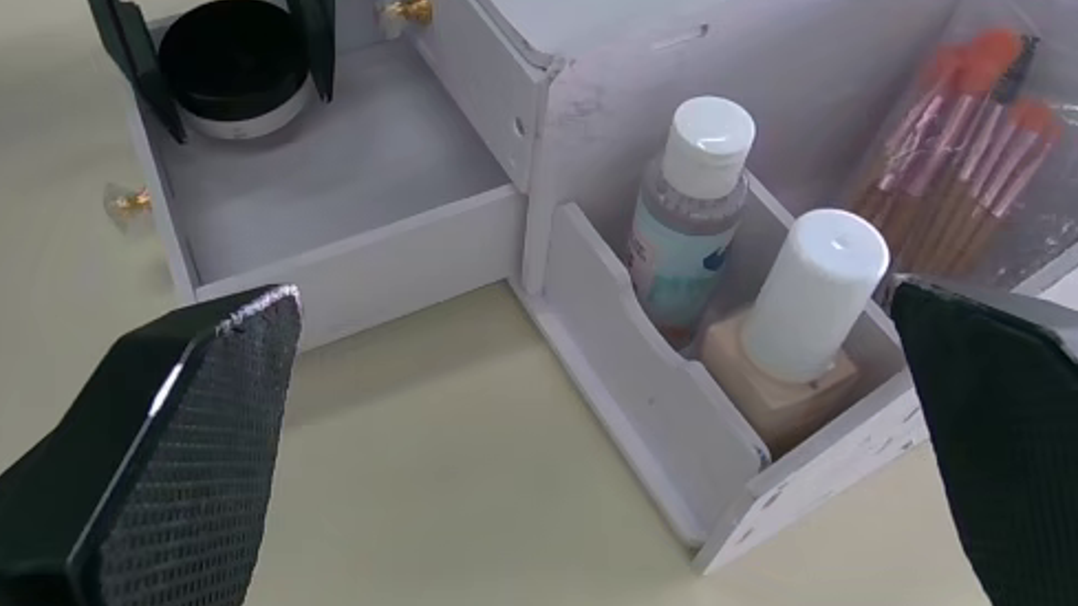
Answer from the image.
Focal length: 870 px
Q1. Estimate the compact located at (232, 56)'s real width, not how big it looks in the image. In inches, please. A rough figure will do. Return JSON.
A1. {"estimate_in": 2}

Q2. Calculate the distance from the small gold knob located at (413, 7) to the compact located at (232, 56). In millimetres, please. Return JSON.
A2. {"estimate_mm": 83}

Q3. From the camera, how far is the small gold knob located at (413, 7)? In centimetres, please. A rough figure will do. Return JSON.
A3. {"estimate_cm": 30}

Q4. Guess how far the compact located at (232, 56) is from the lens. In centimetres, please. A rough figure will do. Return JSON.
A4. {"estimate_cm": 33}

